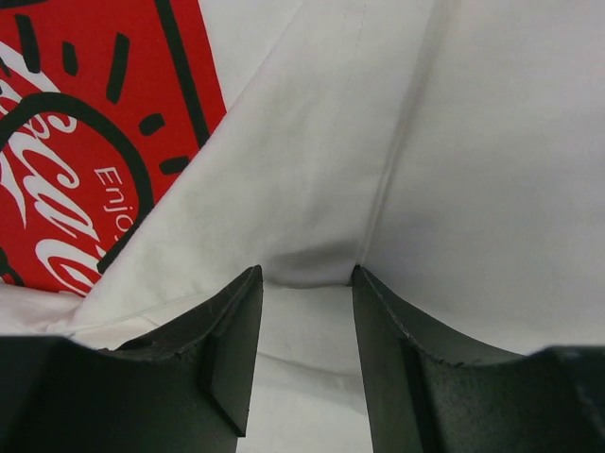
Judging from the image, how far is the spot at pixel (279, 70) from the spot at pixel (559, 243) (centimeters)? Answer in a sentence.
In the real scene, the spot at pixel (279, 70) and the spot at pixel (559, 243) are separated by 11.1 cm, point to point.
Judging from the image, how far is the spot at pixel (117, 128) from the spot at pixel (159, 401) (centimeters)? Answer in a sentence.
In the real scene, the spot at pixel (117, 128) and the spot at pixel (159, 401) are separated by 13.4 cm, point to point.
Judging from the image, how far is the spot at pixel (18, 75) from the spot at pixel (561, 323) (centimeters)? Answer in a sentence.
In the real scene, the spot at pixel (18, 75) and the spot at pixel (561, 323) are separated by 24.0 cm, point to point.
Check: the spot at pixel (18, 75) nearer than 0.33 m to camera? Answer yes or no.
Yes.
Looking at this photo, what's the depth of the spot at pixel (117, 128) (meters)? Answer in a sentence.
The spot at pixel (117, 128) appears at a camera distance of 0.154 m.
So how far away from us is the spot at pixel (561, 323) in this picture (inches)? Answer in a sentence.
In camera coordinates, the spot at pixel (561, 323) has a depth of 5.3 in.
